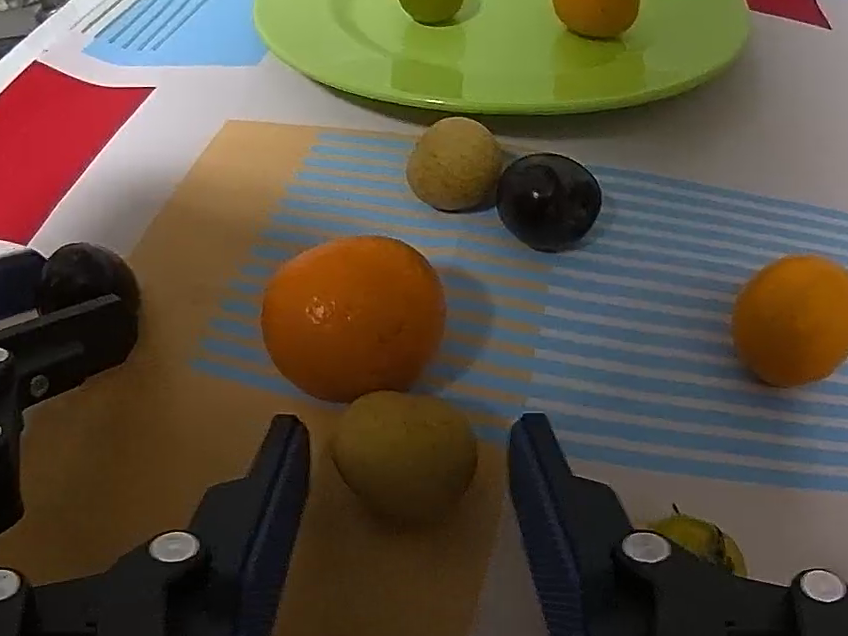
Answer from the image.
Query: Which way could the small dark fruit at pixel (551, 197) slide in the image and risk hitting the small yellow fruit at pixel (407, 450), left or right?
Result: left
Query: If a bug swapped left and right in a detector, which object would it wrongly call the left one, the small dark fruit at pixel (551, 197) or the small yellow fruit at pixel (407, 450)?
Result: the small dark fruit
